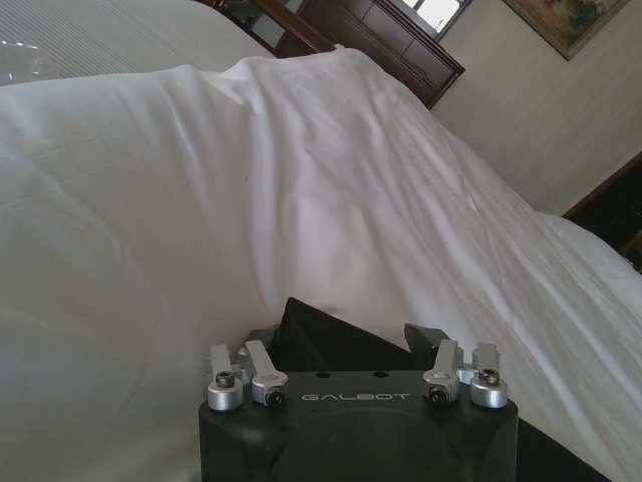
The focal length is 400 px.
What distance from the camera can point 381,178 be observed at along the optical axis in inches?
16.57

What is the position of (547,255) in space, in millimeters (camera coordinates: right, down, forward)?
(456, 19, 803)

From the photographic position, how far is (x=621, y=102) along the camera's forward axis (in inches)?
119.00

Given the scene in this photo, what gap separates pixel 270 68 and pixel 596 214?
3594 millimetres

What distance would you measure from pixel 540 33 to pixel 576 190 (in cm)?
130.8

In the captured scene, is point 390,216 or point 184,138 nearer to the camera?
point 184,138

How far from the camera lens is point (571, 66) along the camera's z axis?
297.3 cm

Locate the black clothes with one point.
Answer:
[312, 336]

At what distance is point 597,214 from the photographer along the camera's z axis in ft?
10.713

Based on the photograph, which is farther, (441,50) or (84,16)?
(441,50)

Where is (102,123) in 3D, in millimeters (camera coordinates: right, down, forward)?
(-97, -54, 172)

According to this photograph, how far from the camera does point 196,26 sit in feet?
3.375

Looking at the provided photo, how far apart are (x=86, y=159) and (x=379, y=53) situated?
9.618 ft

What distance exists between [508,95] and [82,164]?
355.8 cm

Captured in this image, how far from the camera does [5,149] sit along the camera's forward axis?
0.127 metres

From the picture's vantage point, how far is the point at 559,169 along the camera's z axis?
3.309m

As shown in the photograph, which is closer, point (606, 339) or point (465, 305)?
point (465, 305)

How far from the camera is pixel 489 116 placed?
322.0cm
